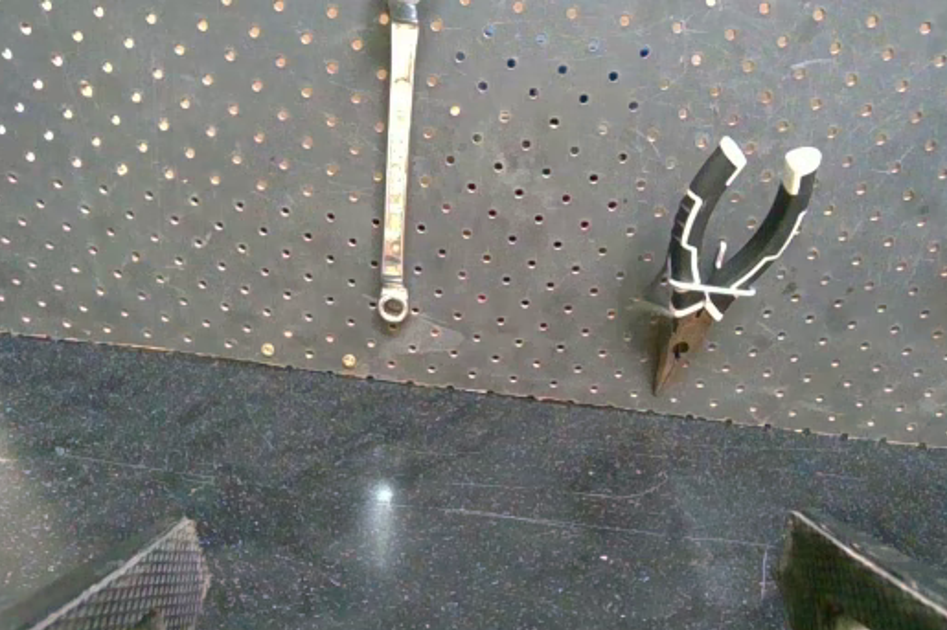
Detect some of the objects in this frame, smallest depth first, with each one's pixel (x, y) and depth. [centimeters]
- black pliers: [705, 287], 30.9 cm
- metal wrench: [396, 140], 31.3 cm

